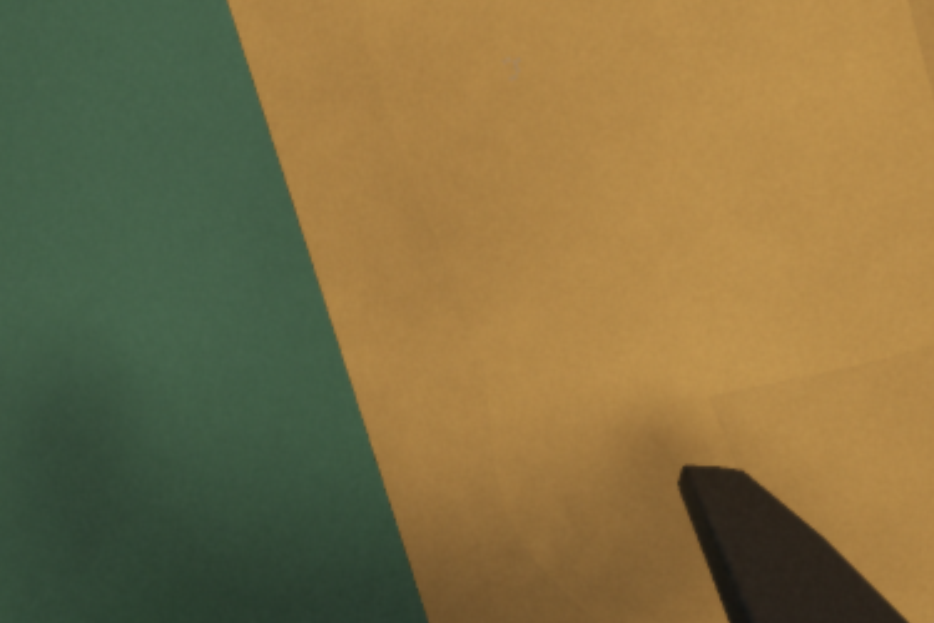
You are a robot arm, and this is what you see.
Quick sanity check: is point x=574, y=549 closer than 10 centimetres to the end effector tips?
Answer:
Yes
Is point x=422, y=188 rightward of where the gripper currently is?
Answer:
Yes
Is point x=26, y=347 on the left or right of the gripper as seen in the photo?
Answer:
left
Along the approach vector, what's the offset from the TCP to point x=422, y=188? Give it in cm. Digits only.
Answer:
4.8
Tell me whether the jaws would still fall short of point x=26, y=347 once pushed 10 centimetres along their axis.
Answer:
No
